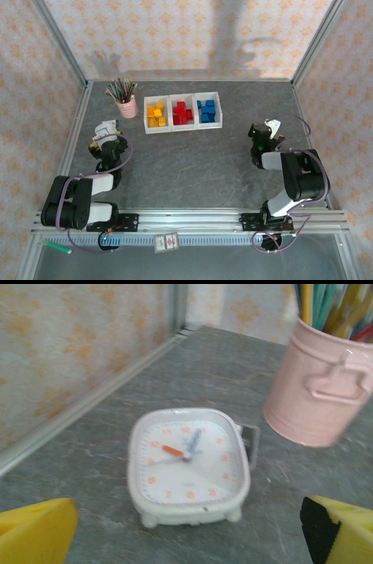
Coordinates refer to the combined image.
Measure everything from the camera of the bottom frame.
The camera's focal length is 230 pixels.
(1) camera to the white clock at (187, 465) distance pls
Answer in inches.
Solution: about 7.0in
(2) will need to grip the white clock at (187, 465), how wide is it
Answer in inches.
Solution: about 3.6in
